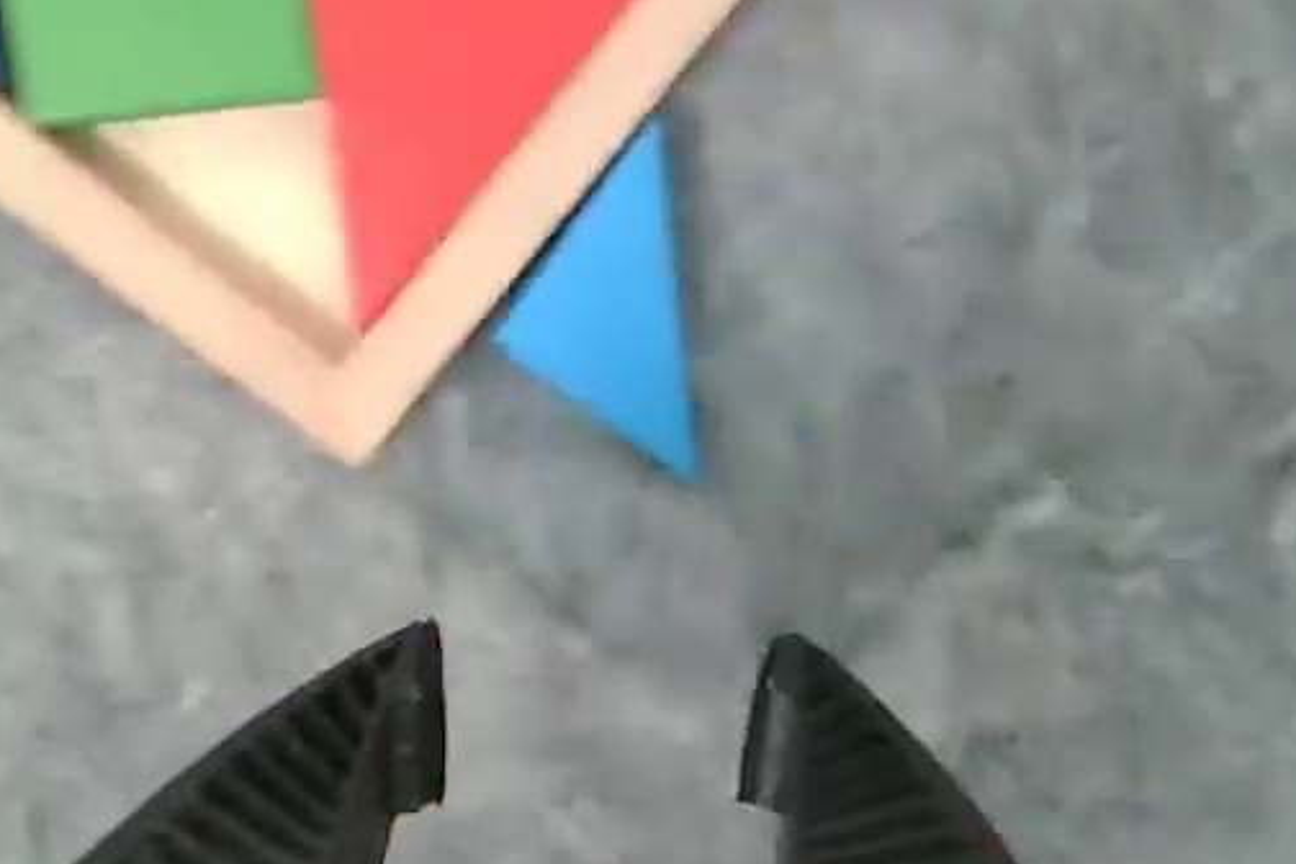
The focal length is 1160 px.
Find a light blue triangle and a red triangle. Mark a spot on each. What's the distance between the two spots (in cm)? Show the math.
Light blue triangle: pixel (608, 307), depth ≈ 15.3 cm
Red triangle: pixel (482, 24), depth ≈ 14.3 cm
Difference across the image ≈ 3.7 cm
Depth difference = 15.3 − 14.3 = 1.0 cm
Straight-line distance = √(difference across the image² + depth difference²) = √(3.7² + 1.0²) = 3.8 cm
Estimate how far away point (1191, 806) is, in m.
0.185
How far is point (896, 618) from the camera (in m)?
0.175
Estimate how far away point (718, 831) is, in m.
0.182
